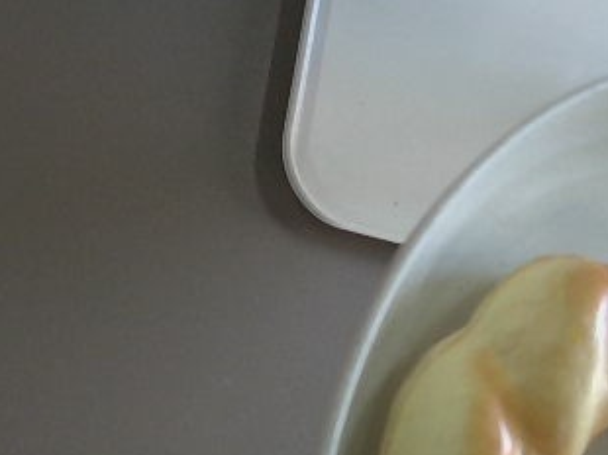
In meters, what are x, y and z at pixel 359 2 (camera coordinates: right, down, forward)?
(0.025, -0.101, 0.414)

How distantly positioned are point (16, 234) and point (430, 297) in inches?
8.57

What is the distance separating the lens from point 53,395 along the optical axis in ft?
1.104

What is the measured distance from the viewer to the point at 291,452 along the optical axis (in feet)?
1.230

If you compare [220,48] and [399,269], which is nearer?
[399,269]

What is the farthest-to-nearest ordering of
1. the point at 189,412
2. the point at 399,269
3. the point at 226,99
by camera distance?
the point at 226,99, the point at 189,412, the point at 399,269

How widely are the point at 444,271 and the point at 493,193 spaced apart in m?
0.018

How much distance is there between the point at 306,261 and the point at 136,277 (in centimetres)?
7.4

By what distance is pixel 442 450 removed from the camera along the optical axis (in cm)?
14.4

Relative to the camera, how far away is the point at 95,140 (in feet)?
1.165

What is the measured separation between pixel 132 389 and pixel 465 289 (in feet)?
0.691

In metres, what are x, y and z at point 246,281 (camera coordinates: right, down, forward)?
(-0.024, 0.022, 0.375)

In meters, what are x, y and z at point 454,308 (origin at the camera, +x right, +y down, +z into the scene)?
(0.028, 0.015, 0.168)

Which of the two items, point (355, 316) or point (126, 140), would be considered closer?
point (126, 140)

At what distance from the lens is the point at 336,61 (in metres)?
0.405

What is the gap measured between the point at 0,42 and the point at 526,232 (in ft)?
0.789

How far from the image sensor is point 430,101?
16.70 inches

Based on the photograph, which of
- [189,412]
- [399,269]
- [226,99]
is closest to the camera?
[399,269]

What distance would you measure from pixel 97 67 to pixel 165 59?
29 mm

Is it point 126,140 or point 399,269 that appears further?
point 126,140

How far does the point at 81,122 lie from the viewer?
35.4 centimetres

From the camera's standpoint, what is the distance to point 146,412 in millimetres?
351

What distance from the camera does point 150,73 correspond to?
0.368 meters
